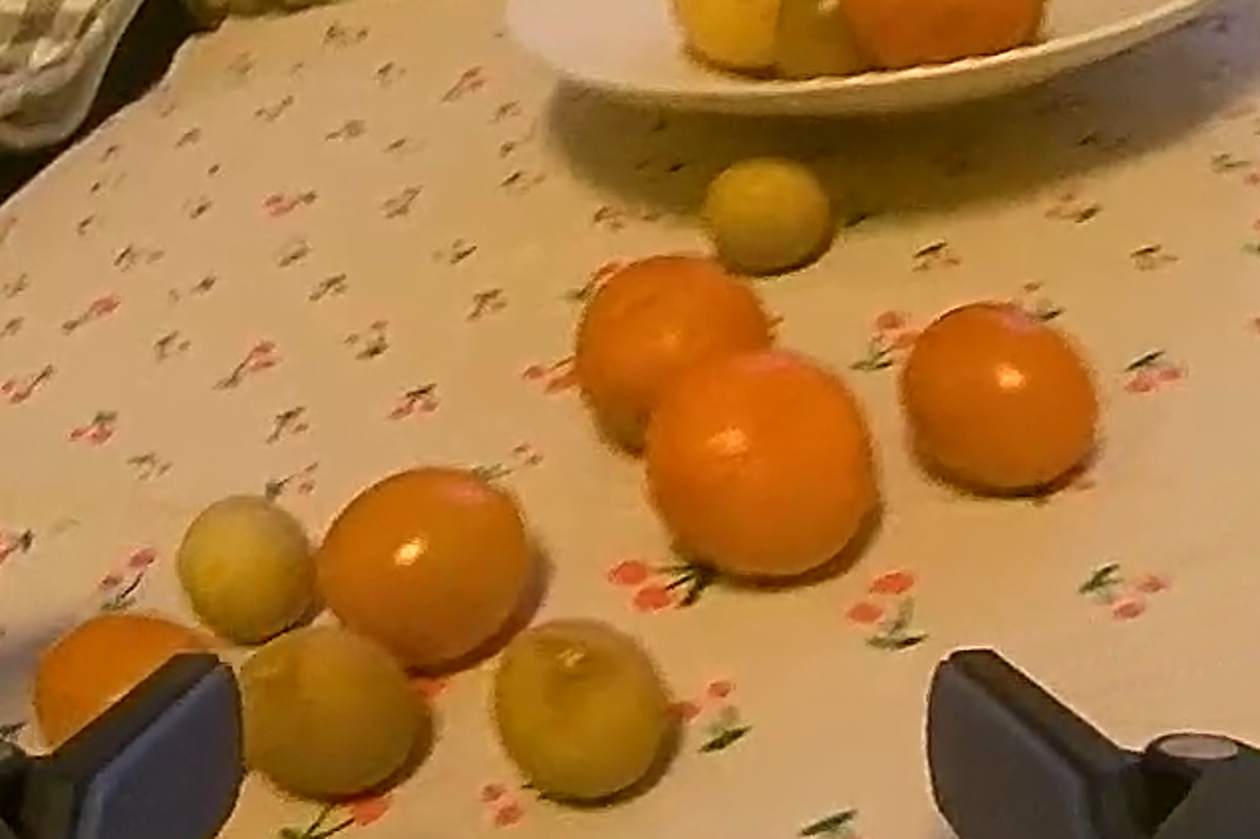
> Determine whether the orange seen at (762, 470) is narrower than 90 millimeters.
Yes.
